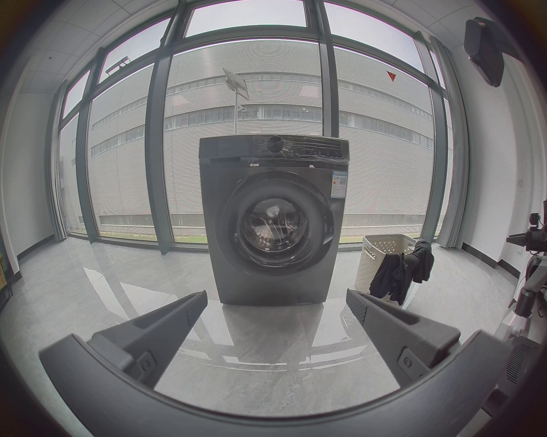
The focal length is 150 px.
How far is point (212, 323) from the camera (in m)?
0.617
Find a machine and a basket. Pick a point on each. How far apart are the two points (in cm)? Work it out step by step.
Machine: at (274, 193), depth ≈ 55.6 cm
Basket: at (369, 257), depth ≈ 71.6 cm
Offset in the image plane ≈ 61.2 cm
Depth offset = 71.6 - 55.6 = 16.0 cm
Straight-line distance = √(offset in the image plane² + depth offset²) = √(61.2² + 16.0²) = 63.3 cm
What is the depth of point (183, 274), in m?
0.963
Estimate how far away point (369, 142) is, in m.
1.085
